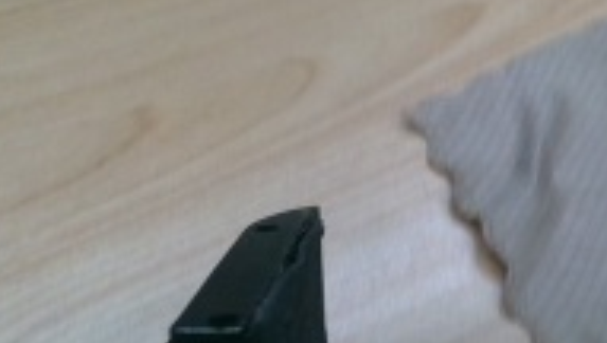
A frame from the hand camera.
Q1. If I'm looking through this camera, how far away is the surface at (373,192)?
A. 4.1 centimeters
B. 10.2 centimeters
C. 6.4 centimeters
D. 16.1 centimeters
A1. D

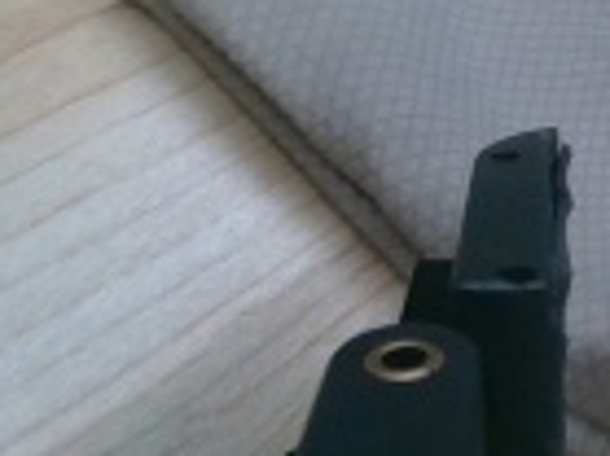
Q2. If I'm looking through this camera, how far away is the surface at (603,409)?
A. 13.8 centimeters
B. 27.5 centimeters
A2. A

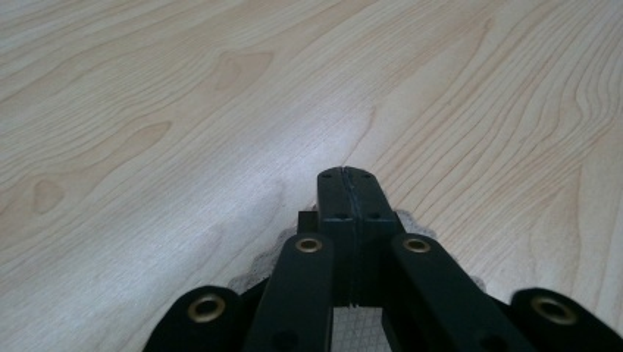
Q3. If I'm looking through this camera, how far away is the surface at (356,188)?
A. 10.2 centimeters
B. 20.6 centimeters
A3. A

